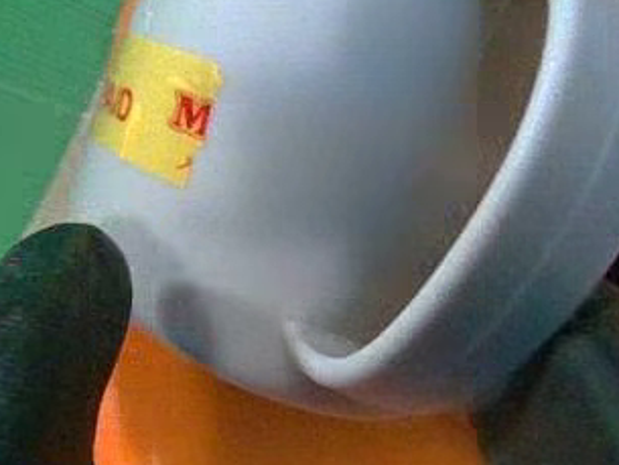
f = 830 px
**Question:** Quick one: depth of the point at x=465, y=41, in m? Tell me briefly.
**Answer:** It's roughly 0.089 m from the lens.

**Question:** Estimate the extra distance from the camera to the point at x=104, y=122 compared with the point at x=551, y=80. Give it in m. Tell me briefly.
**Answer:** 0.048 m behind.

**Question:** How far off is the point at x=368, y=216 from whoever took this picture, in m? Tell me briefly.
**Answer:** Close to 0.094 m.

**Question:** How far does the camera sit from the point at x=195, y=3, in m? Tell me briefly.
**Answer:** The point at x=195, y=3 sits about 0.101 m away.

